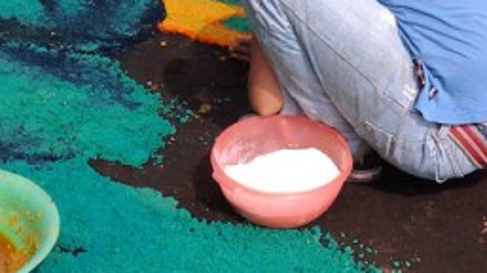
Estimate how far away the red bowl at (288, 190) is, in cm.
309.4
